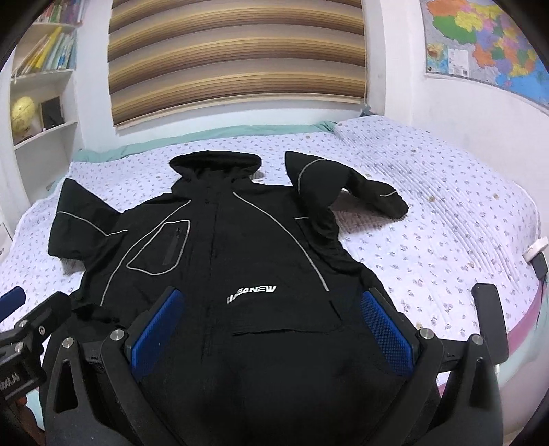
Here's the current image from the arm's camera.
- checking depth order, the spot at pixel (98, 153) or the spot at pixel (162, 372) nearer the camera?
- the spot at pixel (162, 372)
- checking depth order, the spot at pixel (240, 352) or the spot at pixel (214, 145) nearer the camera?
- the spot at pixel (240, 352)
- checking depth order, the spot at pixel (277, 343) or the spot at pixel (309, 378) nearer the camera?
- the spot at pixel (309, 378)
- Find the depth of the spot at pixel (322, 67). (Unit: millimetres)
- 836mm
